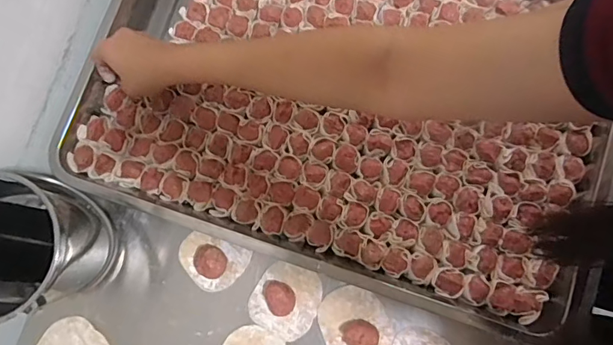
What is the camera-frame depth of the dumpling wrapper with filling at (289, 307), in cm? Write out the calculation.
Opposite edges: (307, 269), (270, 331)
Physical span across the view ≈ 8.0 cm
Span in the image = √((307 - 270)² + (331 - 269)²) = 72 px
Focal length ≈ 460 px
Distance from the camera = focal length · physical span / span in the image = 460 · 8.0 / 72 = 51.1 cm
